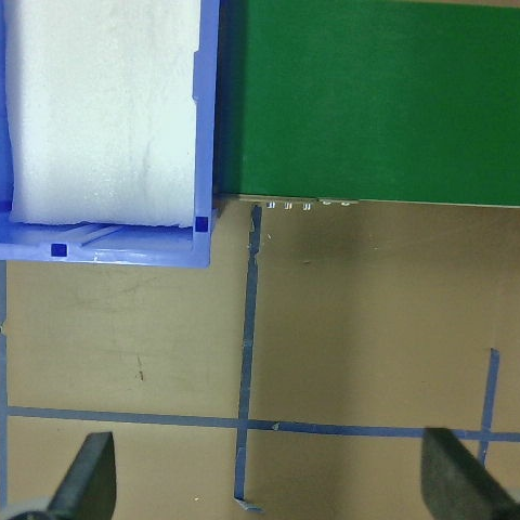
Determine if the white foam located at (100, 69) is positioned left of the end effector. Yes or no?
Yes.

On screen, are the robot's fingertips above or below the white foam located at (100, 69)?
Below.

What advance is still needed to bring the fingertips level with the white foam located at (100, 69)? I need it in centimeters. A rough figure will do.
28 centimeters.

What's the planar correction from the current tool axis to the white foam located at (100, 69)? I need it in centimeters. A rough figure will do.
Left: 12 centimeters and up: 19 centimeters.

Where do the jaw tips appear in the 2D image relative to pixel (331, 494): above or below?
Above.

